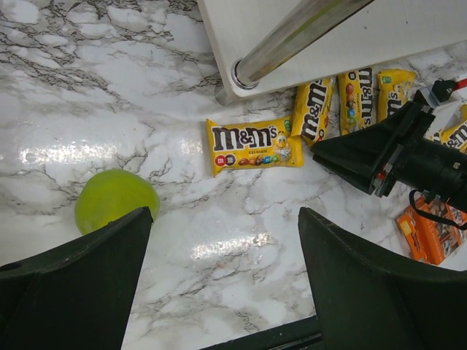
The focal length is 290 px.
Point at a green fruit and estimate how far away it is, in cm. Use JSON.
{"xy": [114, 192], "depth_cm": 23.0}
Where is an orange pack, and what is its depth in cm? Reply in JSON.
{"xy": [432, 240], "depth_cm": 43.9}
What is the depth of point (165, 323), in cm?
30.9
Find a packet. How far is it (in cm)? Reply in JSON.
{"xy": [257, 145], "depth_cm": 32.6}
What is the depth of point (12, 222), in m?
0.26
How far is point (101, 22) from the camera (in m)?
0.29
